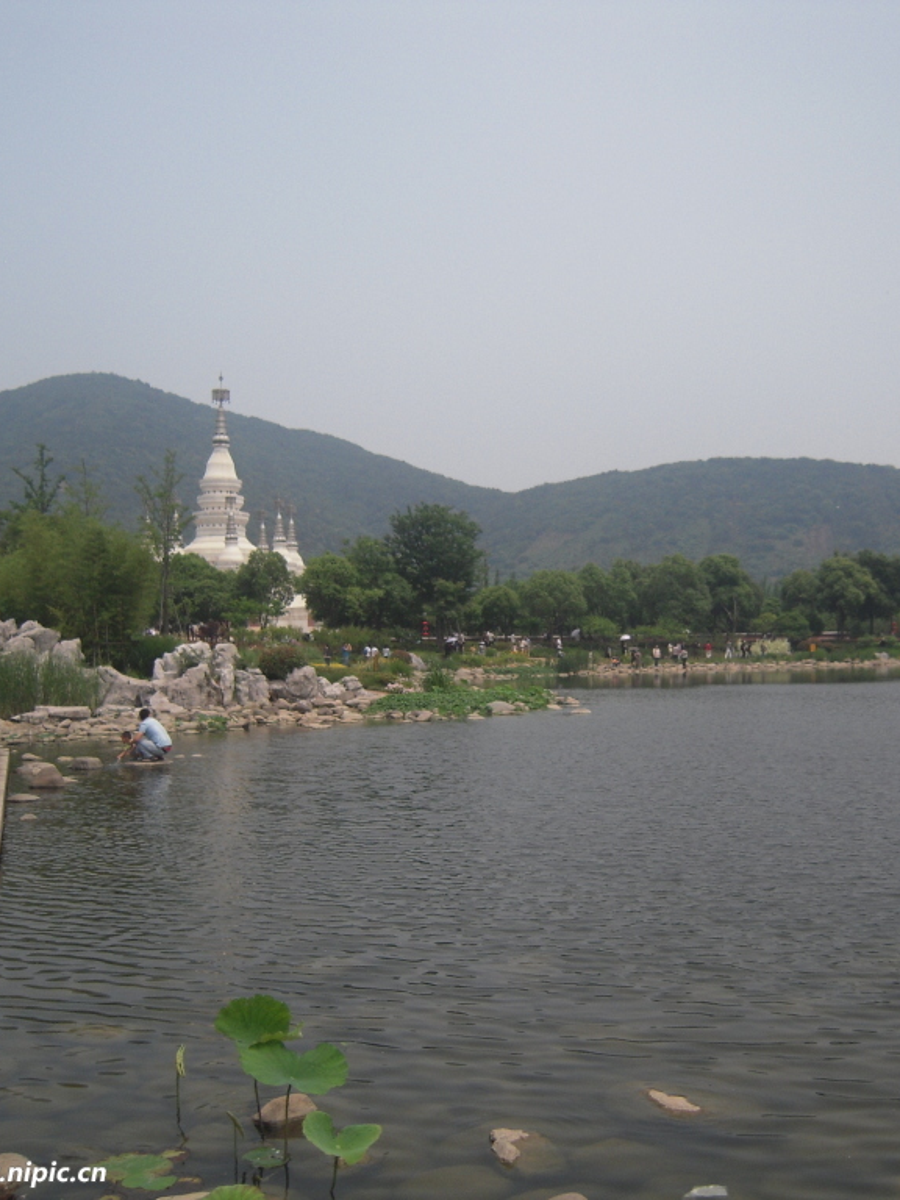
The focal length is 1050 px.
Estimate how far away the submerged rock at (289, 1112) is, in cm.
589.1
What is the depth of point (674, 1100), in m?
6.109
